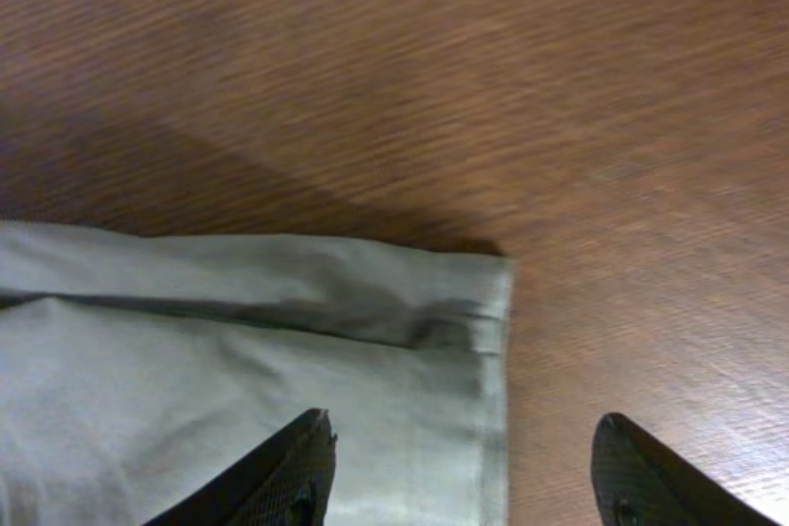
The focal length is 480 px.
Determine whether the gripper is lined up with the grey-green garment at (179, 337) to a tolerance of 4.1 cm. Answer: no
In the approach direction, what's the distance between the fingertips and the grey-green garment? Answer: 6.1 cm
